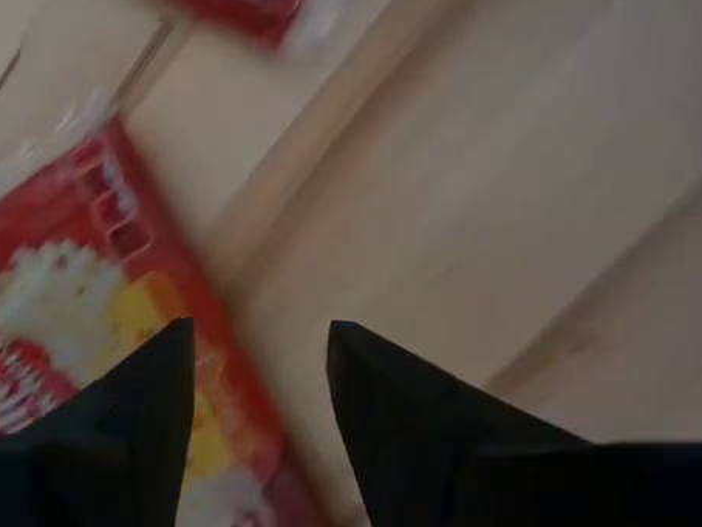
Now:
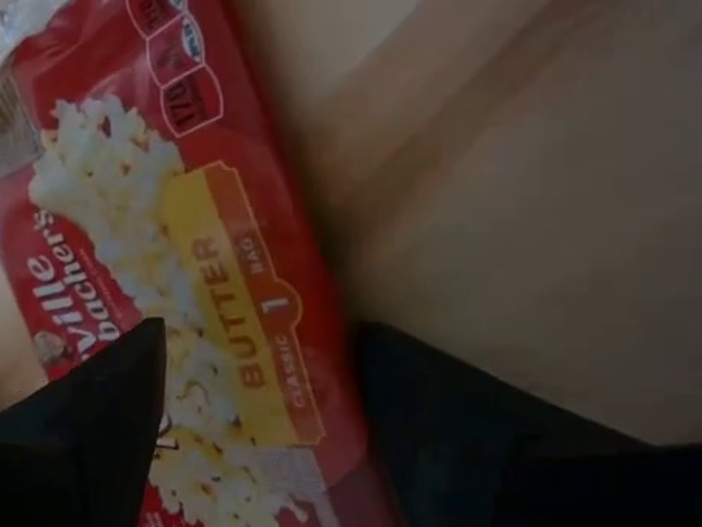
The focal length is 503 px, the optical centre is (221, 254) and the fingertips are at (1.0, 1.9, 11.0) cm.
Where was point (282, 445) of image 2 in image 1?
[224, 468]
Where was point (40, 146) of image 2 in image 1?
out of view
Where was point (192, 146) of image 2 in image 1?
[133, 266]
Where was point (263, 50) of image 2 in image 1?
[171, 203]
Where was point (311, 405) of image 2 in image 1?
[240, 430]
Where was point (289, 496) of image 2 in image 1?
[237, 510]
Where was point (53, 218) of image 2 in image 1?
[8, 343]
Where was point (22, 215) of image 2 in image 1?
out of view
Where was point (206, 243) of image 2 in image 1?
[152, 329]
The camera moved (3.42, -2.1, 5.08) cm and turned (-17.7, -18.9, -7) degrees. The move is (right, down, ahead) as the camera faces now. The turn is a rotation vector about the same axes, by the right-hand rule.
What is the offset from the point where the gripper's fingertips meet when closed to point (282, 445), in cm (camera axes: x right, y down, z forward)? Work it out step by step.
Same point in image 1: (224, 468)
Lens distortion: small
Corrected for the turn = (224, 468) rotated by (17.7, 18.9, 7) degrees = (374, 315)
Shift in y = 315 − 445 = -130 px
Pixels from centre = 315 − 254 = 61 px
Depth = (focal length × move down − pixels from centre × move ahead) ÷ shift = (503 × (-2.1) − 61 × 5.08) ÷ (-130) = (-1056.3 − 309.88) ÷ (-130) = -1366.18 ÷ (-130) = 10.5 cm
Right of the camera = (x − centre x) × depth ÷ focal length = (282 − 221) × 10.5 ÷ 503 = 1.3 cm
Down from the camera = (y − centre y) × depth ÷ focal length = (445 − 254) × 10.5 ÷ 503 = 4.0 cm
Offset = (right, down, depth) − fingertips = (1.3, 4.0, 10.5) − (1.0, 1.9, 11.0) = (0.3, 2.1, -0.5) cm
Would closing now pinch that exact spot? no
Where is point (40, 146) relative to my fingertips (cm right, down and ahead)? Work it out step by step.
Same point in image 1: out of view, so can't triangulate
Depth by eye ≈ 11.8 cm
Right of the camera = (x − centre x) × depth ÷ focal length = (40 − 221) × 11.8 ÷ 503 = -4.2 cm
Down from the camera = (y − centre y) × depth ÷ focal length = (146 − 254) × 11.8 ÷ 503 = -2.5 cm
Offset = (right, down, depth) − fingertips = (-4.2, -2.5, 11.8) − (1.0, 1.9, 11.0) = (-5.2, -4.4, 0.8) cm
Would closing now pinch that exact spot? no
